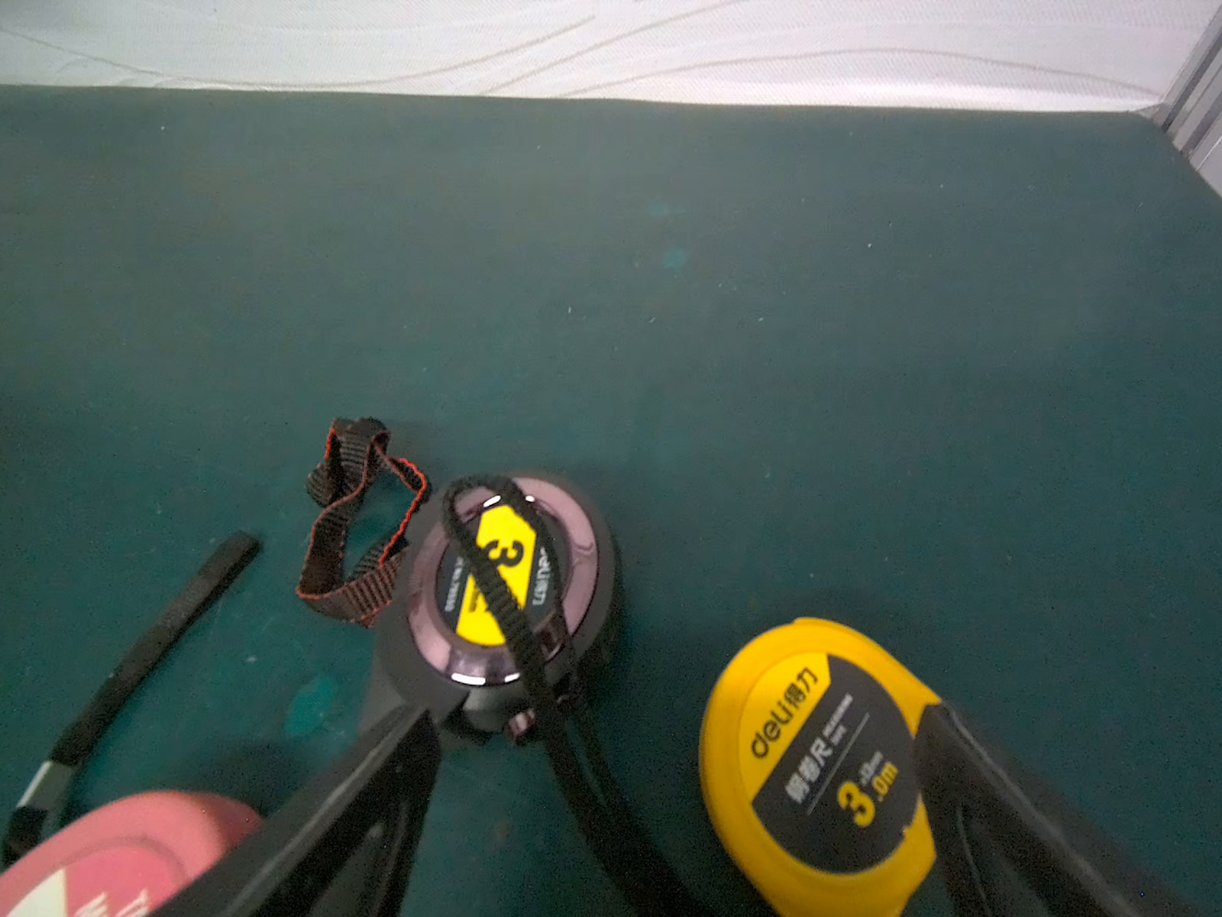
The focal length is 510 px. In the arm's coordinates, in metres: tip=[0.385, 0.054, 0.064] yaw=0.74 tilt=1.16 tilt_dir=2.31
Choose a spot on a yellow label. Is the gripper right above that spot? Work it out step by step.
Yellow label: pixel (784, 695)
Spot straight below the gripper: (664, 791)
Offset right in the image ~ 0.028 m
Offset up in the image ~ 0.013 m
Image right, in the arm's axes = (cos(yaw), sin(yaw)) = (cos(0.74), sin(0.74)) = (0.738, 0.674)
Image up, in the arm's axes = (-sin(yaw), cos(yaw)) = (-0.674, 0.738)
Move = offset right * image right + offset up * image up = 0.028 * (0.738, 0.674) + 0.013 * (-0.674, 0.738) = (0.012, 0.028) m
Goal = tip + move = (0.385, 0.054) + (0.012, 0.028) = (0.397, 0.082) m
Length of the move = sqrt(0.012**2 + 0.028**2) = 0.030 m
Lined up (within 0.02 m)? 0.030 >= 0.02, so no
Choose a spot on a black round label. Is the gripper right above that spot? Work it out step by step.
Black round label: pixel (835, 800)
Spot straight below the gripper: (664, 791)
Offset right in the image ~ 0.036 m
Offset up in the image ~ -0.005 m
Image right, in the arm's axes = (cos(yaw), sin(yaw)) = (cos(0.74), sin(0.74)) = (0.738, 0.674)
Image up, in the arm's axes = (-sin(yaw), cos(yaw)) = (-0.674, 0.738)
Move = offset right * image right + offset up * image up = 0.036 * (0.738, 0.674) + (-0.005) * (-0.674, 0.738) = (0.030, 0.021) m
Goal = tip + move = (0.385, 0.054) + (0.030, 0.021) = (0.415, 0.075) m
Length of the move = sqrt(0.030**2 + 0.021**2) = 0.037 m
Lined up (within 0.02 m)? 0.037 >= 0.02, so no
